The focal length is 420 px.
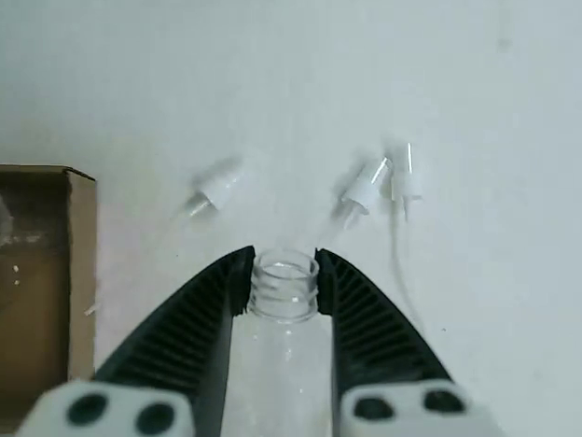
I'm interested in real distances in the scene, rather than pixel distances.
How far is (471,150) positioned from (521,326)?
0.454 ft

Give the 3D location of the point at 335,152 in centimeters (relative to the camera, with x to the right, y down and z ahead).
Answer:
(3.3, -4.9, 31.4)

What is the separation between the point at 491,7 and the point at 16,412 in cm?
45.4

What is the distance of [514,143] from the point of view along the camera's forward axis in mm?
329

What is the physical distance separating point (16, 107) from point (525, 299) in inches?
15.55

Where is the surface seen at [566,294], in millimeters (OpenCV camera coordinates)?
(212, 59, 322)

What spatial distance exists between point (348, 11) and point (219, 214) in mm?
184

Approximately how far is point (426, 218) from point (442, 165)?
4.3 centimetres

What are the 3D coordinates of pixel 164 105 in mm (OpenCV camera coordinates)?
(-91, -82, 305)

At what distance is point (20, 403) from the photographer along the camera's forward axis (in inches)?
10.91

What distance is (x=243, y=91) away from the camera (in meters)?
0.311

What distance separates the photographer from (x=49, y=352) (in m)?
0.281

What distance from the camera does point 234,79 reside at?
1.022 feet

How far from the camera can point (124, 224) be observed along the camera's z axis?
0.972ft

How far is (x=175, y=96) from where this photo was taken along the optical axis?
0.307 metres

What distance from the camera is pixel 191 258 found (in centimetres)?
29.7

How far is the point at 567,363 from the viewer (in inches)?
12.49

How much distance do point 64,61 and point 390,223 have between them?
0.856ft
